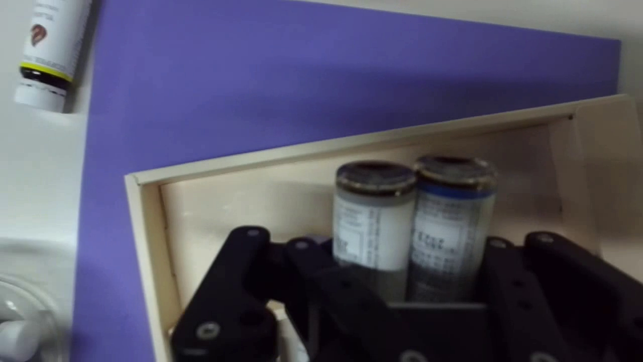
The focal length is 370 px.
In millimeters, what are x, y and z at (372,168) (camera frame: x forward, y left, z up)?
(118, -16, 5)

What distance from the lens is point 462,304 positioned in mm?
93

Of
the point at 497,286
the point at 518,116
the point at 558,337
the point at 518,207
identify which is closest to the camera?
the point at 558,337

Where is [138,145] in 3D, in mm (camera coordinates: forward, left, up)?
(222, 111, 22)

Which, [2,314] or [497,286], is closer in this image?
[497,286]

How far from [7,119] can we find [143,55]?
0.088 metres

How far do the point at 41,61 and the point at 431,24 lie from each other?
0.226 m

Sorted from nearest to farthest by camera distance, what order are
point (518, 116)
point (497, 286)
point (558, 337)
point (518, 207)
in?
point (558, 337), point (497, 286), point (518, 116), point (518, 207)

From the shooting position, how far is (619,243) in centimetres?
21.2

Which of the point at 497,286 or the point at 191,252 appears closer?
the point at 497,286

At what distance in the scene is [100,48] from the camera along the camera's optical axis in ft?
0.726

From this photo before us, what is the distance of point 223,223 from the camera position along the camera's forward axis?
22.3cm

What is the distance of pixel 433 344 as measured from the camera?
0.073m

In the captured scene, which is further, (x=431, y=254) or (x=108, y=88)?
(x=108, y=88)

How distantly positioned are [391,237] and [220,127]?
149 millimetres

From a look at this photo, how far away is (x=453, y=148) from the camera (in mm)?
227

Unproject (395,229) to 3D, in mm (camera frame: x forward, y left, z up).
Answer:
(111, -22, -14)

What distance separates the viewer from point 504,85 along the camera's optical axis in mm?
235

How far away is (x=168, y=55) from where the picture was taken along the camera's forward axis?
22.3 cm

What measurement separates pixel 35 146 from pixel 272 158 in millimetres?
143

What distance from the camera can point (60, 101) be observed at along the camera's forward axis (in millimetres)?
211

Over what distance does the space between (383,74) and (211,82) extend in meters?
0.106

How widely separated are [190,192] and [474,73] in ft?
0.630
